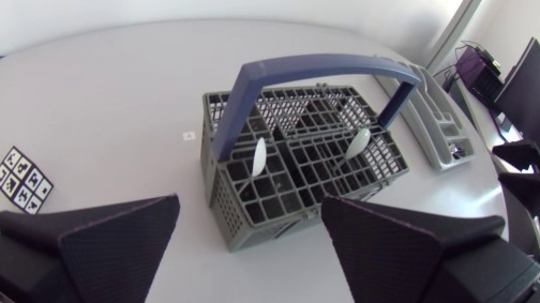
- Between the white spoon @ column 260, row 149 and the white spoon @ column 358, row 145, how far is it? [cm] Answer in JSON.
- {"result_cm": 10}
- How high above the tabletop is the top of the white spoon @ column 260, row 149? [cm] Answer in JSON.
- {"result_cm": 14}
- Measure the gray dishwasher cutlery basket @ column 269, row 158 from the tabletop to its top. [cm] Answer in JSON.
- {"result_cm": 22}
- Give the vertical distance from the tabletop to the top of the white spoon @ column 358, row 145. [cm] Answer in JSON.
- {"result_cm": 16}
